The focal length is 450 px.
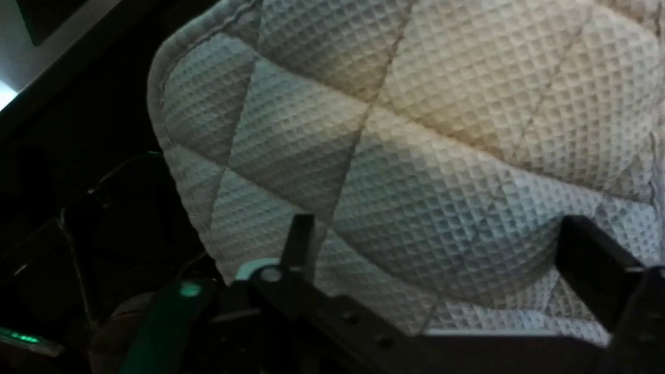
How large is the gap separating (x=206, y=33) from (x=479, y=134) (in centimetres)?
10.7

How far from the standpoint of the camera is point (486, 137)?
0.150m

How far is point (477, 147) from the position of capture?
0.150 metres

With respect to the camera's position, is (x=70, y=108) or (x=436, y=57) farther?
(x=70, y=108)

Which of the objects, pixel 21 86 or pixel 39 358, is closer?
pixel 21 86

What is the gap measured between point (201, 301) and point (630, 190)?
150 millimetres

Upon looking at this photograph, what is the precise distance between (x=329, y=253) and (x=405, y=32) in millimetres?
84

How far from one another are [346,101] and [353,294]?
0.071 metres

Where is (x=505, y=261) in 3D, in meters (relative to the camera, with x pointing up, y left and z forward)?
(-0.026, -0.060, 0.154)

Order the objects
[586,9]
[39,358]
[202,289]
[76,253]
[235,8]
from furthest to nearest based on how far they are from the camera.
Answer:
[39,358] → [76,253] → [235,8] → [586,9] → [202,289]

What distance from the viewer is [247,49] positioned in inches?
6.67

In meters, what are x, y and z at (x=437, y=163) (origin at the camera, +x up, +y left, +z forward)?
(0.008, -0.036, 0.152)

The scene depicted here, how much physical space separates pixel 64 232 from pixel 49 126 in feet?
0.250

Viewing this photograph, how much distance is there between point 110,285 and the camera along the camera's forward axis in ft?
1.001

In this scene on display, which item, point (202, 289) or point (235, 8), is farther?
point (235, 8)

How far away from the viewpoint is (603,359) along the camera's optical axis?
0.252 ft

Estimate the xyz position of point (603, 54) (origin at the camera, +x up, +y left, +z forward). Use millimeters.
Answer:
(43, -88, 143)

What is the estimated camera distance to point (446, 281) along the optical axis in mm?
158

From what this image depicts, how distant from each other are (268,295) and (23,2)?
0.854ft

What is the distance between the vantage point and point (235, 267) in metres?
0.183

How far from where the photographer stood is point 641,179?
0.159 m

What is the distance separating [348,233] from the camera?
166 mm

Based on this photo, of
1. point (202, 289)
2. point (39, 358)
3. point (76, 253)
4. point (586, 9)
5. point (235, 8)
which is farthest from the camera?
point (39, 358)
